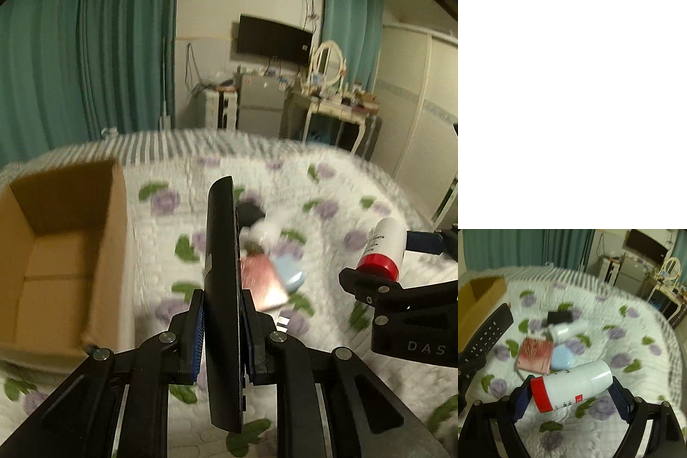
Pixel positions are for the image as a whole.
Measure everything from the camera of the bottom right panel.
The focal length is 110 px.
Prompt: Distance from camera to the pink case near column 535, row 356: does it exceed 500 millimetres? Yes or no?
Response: no

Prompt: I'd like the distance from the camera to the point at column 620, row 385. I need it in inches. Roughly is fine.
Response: ~4 inches

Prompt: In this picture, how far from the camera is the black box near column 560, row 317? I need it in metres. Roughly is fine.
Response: ~0.27 metres

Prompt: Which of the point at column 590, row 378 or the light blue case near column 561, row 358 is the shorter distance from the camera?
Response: the point at column 590, row 378

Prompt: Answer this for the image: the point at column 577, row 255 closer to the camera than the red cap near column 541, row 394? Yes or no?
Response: no

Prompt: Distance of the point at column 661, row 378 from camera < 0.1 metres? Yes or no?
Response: no

